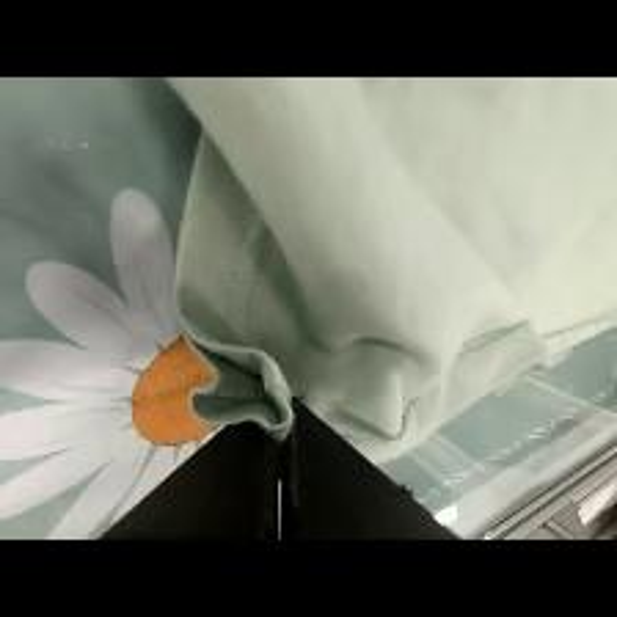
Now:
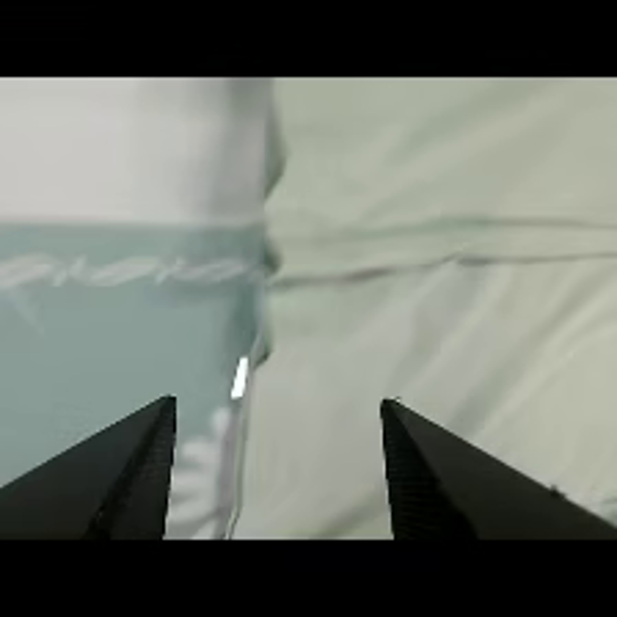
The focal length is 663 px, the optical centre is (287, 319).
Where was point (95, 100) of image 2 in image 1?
out of view
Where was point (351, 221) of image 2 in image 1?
out of view
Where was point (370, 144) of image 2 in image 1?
out of view
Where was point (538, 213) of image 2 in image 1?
out of view
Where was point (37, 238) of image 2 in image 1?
out of view
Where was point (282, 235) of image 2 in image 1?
out of view
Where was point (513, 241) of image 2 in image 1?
out of view
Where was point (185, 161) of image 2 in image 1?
out of view
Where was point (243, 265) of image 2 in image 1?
out of view
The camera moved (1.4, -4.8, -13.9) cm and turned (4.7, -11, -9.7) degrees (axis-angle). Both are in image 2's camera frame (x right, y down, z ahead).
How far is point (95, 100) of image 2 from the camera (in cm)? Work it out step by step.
Same point in image 1: out of view, so can't triangulate
Depth by eye ~ 20.2 cm
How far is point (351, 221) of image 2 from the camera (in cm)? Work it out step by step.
Same point in image 1: out of view, so can't triangulate
Depth by eye ~ 26.5 cm
